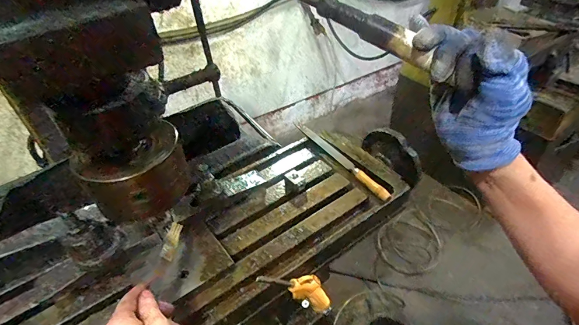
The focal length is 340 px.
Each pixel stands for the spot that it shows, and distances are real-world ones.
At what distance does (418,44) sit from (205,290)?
1.316 feet

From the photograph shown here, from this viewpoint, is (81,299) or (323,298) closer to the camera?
(81,299)

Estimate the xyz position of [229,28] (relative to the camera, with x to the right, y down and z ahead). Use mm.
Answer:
(-289, -646, 1624)

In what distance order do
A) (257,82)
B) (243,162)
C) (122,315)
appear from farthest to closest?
(257,82)
(243,162)
(122,315)

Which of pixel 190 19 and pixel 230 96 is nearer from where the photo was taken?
pixel 190 19

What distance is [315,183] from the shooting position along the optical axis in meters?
0.638

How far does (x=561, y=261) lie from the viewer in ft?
0.987

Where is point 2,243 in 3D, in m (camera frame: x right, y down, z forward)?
(-0.445, 0.125, 0.521)

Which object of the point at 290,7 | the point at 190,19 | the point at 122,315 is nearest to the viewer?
the point at 122,315

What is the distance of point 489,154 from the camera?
0.288m

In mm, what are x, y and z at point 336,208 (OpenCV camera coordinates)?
(79, 78, 563)

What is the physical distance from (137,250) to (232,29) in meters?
1.383

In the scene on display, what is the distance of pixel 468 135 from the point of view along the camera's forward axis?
287 millimetres

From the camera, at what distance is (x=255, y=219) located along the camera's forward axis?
0.565 m

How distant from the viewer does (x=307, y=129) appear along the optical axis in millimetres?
732

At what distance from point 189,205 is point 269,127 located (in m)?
1.574

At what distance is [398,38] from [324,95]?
201.2 cm

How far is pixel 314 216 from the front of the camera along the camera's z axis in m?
0.559

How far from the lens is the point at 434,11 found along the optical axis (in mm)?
1646

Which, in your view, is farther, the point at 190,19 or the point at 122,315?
the point at 190,19

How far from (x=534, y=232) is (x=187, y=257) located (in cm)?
41.8

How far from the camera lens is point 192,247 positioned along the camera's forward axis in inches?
19.48
